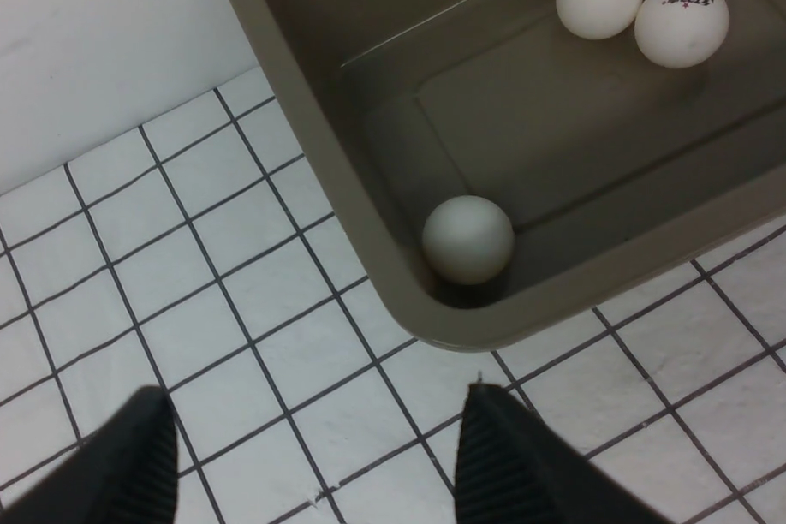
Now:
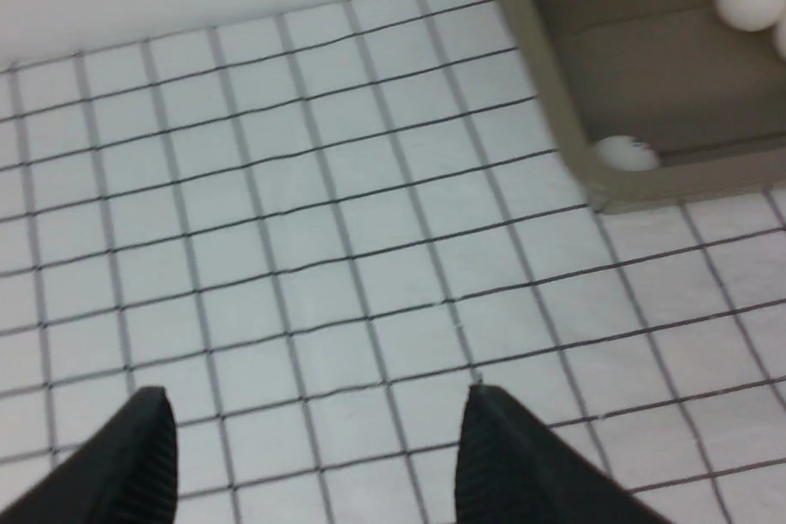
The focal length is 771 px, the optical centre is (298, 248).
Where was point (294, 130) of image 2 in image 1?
[106, 308]
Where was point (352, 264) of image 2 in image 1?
[201, 474]
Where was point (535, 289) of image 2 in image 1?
[426, 445]
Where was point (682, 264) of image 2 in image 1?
[593, 361]
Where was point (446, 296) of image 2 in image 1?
[322, 486]
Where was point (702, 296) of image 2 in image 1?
[626, 401]
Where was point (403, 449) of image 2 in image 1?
out of view
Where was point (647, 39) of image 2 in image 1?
[488, 82]
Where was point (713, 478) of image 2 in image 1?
out of view
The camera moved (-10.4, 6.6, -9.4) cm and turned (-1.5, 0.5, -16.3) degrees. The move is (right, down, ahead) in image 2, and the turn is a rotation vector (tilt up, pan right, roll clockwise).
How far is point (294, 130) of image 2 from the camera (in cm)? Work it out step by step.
In image 1: (106, 308)
Lens distortion: small
With the camera's turn undone = (106, 308) rotated by (1.5, -0.5, 16.3) degrees = (93, 231)
Parallax in x = 93 - 294 = -201 px
Pixels from centre = 93 - 298 = -205 px
Depth = (focal length · move right - pixels from centre · move ahead) / parallax = (771 · (-10.4) - (-205) · (-9.4)) / (-201) = (-8018.4 - 1927) / (-201) = -9945.4 / (-201) = 49.5 cm
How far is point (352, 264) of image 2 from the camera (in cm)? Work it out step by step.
In image 1: (201, 474)
Lens distortion: small
With the camera's turn undone = (201, 474) rotated by (1.5, -0.5, 16.3) degrees = (139, 416)
Parallax in x = 139 - 352 = -213 px
Pixels from centre = 139 - 298 = -159 px
Depth = (focal length · move right - pixels from centre · move ahead) / parallax = (771 · (-10.4) - (-159) · (-9.4)) / (-213) = (-8018.4 - 1494.6) / (-213) = -9513 / (-213) = 44.7 cm
